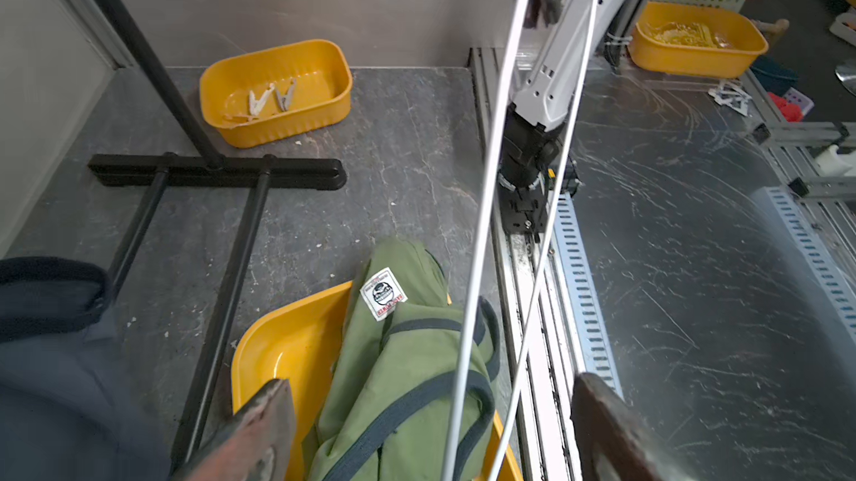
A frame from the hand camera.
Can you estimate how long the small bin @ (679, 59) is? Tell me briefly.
About 0.250 m, I think.
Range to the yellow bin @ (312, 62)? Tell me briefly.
0.729 m from the camera.
